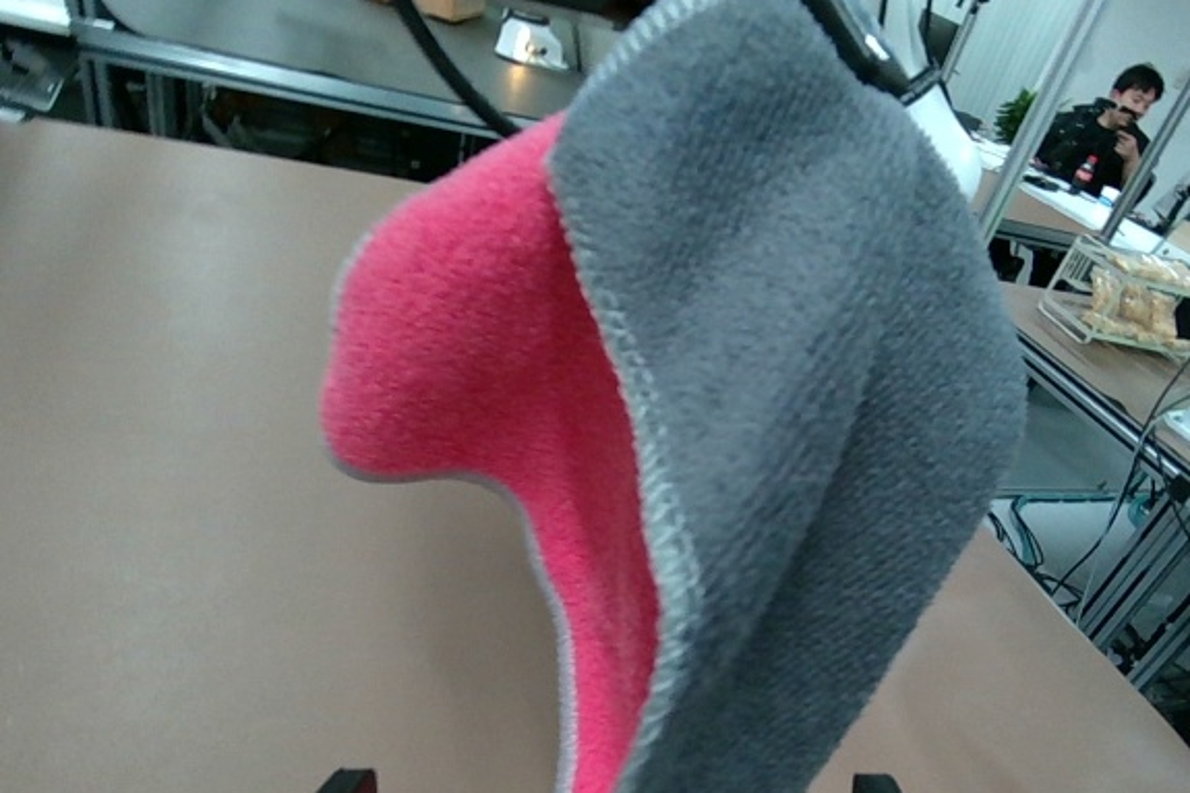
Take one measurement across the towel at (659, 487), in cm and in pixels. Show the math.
Physical size ≈ 12.1 cm
Edges: (424, 190), (849, 727)
Apparent size = √((849 − 424)² + (727 − 190)²) = 685 px
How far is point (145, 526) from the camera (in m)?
0.60
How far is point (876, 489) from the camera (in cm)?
13.5
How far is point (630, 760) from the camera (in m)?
0.12
